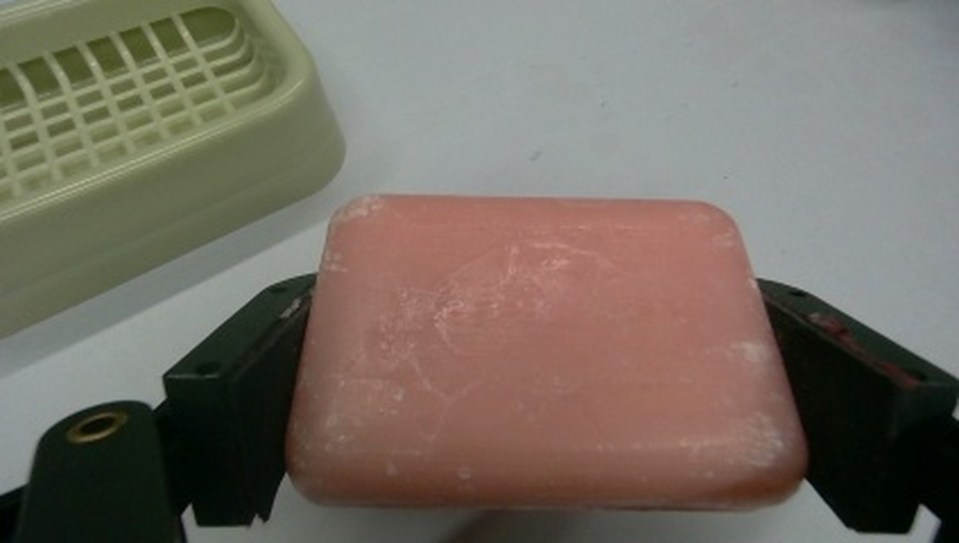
The distance from the camera to the pink soap bar at pixel (543,349) is 72 millimeters.
Judging from the image, the pink soap bar at pixel (543,349) is about 72 millimeters long.
The true width of the pink soap bar at pixel (543,349) is 49 millimeters.
